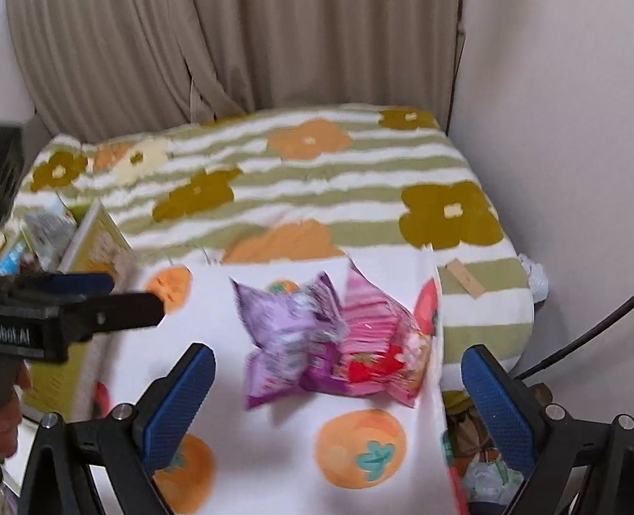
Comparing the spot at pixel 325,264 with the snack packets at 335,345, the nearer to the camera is the snack packets at 335,345.
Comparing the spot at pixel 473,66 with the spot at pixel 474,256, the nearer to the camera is the spot at pixel 474,256.
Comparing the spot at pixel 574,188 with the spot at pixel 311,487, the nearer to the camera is the spot at pixel 311,487.
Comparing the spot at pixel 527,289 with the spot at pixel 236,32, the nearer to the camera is the spot at pixel 527,289.
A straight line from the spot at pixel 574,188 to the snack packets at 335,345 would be sixty-seven centimetres long.
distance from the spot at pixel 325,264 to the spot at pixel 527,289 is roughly forty-four centimetres
